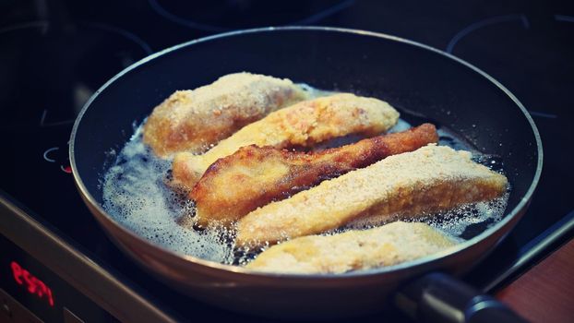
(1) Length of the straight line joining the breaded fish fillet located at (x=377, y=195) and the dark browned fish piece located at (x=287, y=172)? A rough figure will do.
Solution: 58 mm
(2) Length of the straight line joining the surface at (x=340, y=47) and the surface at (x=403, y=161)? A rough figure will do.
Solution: 143 mm
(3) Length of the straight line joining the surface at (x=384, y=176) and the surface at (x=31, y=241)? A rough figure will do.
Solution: 211 mm
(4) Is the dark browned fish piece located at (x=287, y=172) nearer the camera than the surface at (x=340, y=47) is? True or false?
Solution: true
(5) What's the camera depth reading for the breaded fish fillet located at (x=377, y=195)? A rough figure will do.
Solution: 539 mm
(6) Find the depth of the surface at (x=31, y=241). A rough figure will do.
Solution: 552 mm
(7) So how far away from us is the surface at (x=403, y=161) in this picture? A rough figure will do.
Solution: 566 mm
